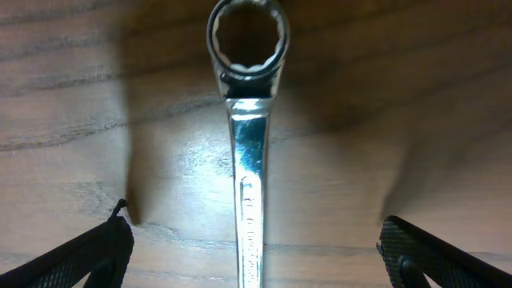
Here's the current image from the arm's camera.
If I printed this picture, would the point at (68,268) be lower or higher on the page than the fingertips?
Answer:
lower
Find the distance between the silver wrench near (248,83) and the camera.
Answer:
0.064 m
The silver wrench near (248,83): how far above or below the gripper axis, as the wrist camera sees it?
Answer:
0.058 m up
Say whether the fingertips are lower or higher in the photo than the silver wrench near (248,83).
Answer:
lower
